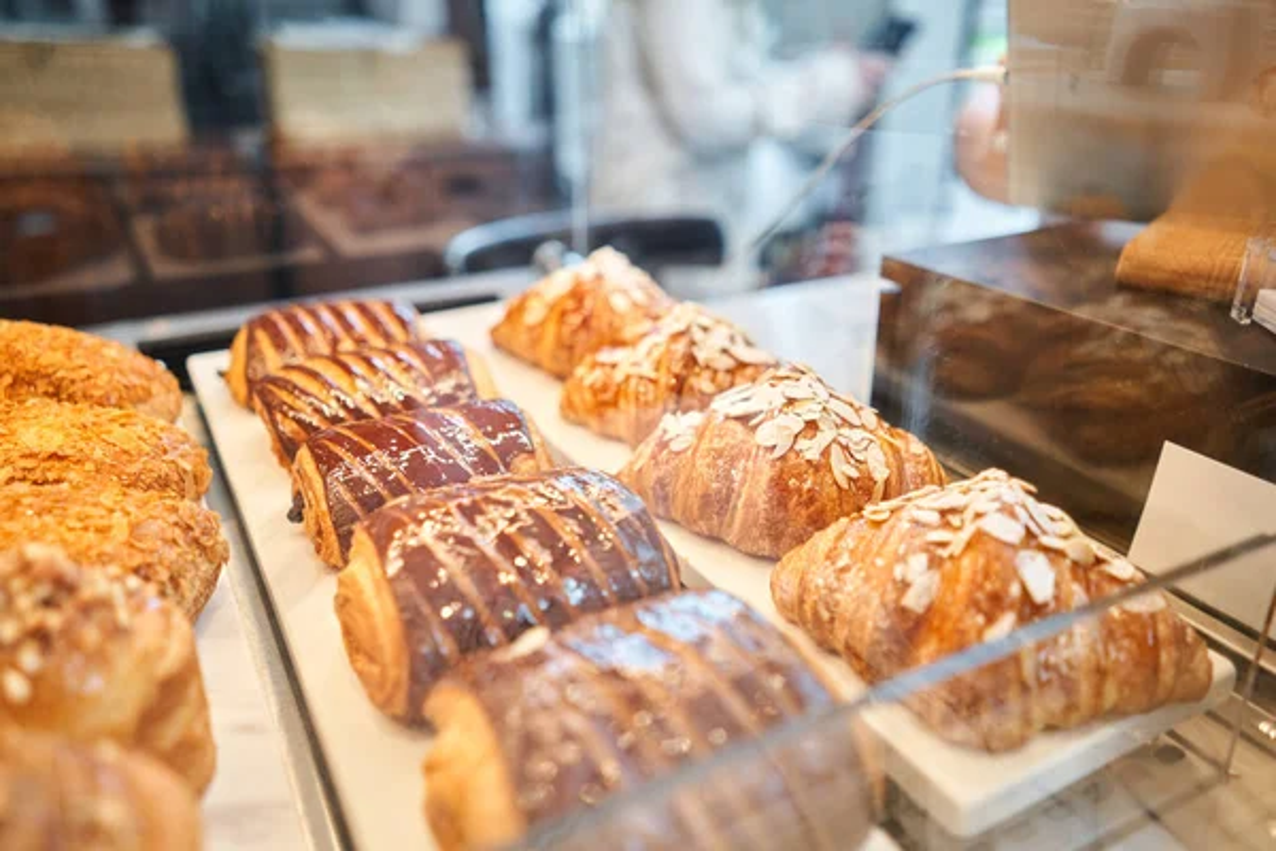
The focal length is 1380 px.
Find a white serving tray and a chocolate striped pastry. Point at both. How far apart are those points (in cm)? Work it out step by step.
White serving tray: pixel (400, 756), depth ≈ 42.6 cm
Chocolate striped pastry: pixel (490, 573), depth ≈ 44.2 cm
Difference across the image ≈ 6.1 cm
Depth difference = 44.2 − 42.6 = 1.6 cm
Distance = √(difference across the image² + depth difference²) = √(6.1² + 1.6²) = 6.3 cm
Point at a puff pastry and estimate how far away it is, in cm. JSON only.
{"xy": [981, 598], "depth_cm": 43.3}
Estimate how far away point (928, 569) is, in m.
0.445
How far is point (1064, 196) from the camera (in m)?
0.600
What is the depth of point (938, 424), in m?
0.603
